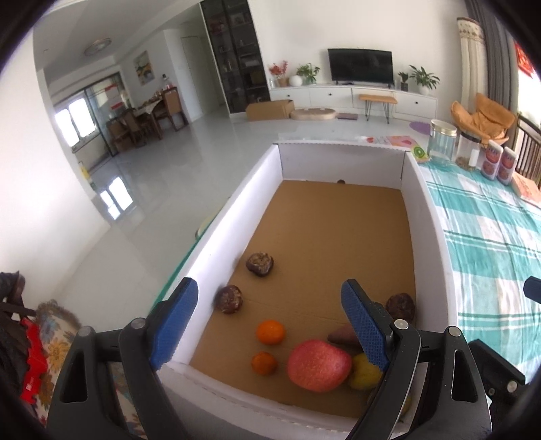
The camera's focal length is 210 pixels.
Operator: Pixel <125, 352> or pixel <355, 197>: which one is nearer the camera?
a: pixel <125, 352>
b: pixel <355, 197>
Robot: a: pixel <125, 352>
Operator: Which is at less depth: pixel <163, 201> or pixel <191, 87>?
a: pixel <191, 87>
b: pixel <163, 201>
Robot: b: pixel <163, 201>
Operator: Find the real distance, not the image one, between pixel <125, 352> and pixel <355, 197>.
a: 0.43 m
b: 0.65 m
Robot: a: 0.43 m
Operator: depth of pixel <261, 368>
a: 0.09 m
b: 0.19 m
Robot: b: 0.19 m
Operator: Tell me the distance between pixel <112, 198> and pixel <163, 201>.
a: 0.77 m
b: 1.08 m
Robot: b: 1.08 m
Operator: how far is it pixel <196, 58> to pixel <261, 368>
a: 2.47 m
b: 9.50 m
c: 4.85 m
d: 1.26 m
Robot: c: 4.85 m
